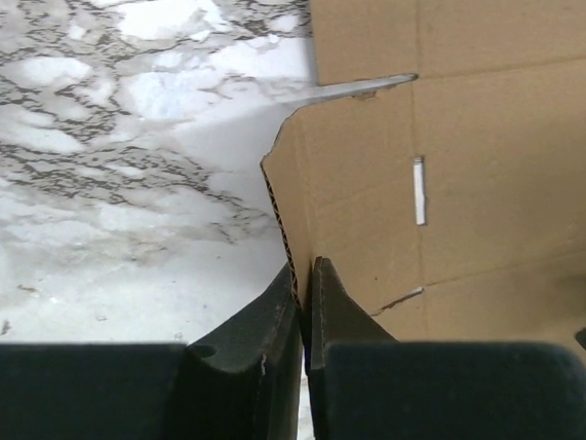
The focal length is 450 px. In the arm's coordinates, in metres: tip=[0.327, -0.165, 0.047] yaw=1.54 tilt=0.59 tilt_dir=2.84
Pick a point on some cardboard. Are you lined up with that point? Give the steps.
Cardboard: at (576, 117)
Spot straight below the gripper: (301, 242)
Error right in the picture ≈ 0.121 m
Error up in the picture ≈ 0.045 m
Picture right, in the arm's axes = (cos(yaw), sin(yaw)) = (cos(1.54), sin(1.54)) = (0.031, 1.000)
Picture up, in the arm's axes = (-sin(yaw), cos(yaw)) = (-1.000, 0.031)
Move = error right · picture right + error up · picture up = 0.121 · (0.031, 1.000) + 0.045 · (-1.000, 0.031) = (-0.041, 0.122) m
New position = tip + move = (0.327, -0.165) + (-0.041, 0.122) = (0.286, -0.043) m
Distance to move = √((-0.041)² + 0.122²) = 0.129 m
Lined up (within 0.02 m)? 0.129 ≥ 0.02, so no
